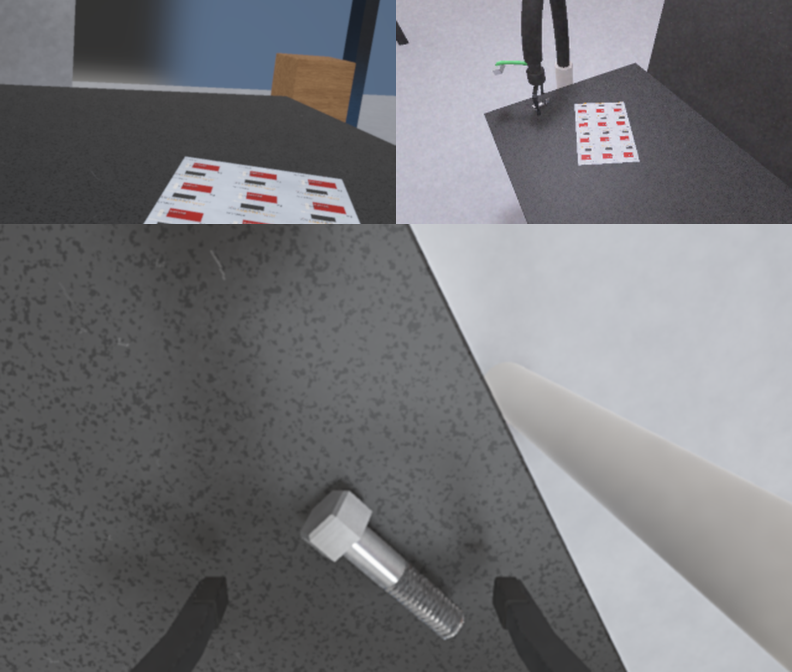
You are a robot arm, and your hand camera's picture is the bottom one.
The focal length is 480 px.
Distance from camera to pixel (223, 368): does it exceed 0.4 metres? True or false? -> false
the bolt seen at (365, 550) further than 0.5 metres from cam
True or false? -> false
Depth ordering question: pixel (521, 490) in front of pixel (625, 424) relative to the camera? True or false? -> true
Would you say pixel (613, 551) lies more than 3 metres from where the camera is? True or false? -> false
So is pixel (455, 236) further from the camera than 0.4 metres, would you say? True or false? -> true
